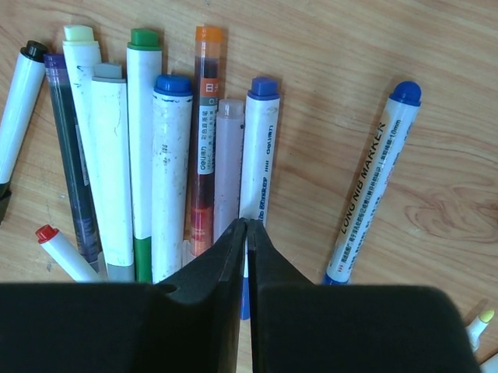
Q: Distance, please: fingertips to the yellow cap at pixel (487, 315). Reply in plain English.
A: Right now, the yellow cap at pixel (487, 315) is 12.7 centimetres from the gripper tips.
